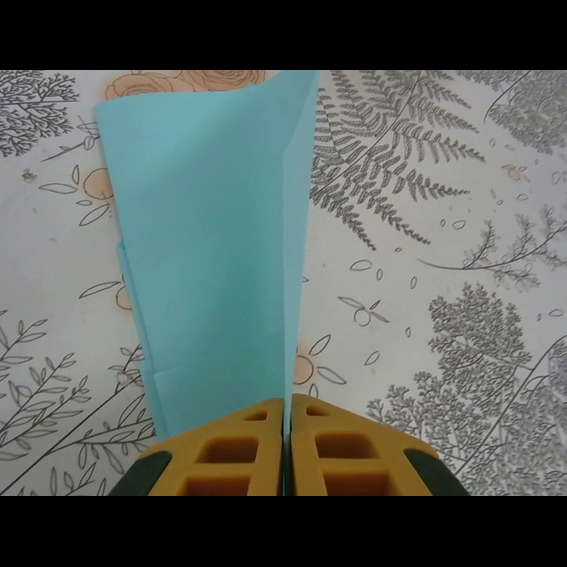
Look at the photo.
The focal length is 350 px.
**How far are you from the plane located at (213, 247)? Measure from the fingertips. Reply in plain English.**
Around 5.7 centimeters, I'd say.

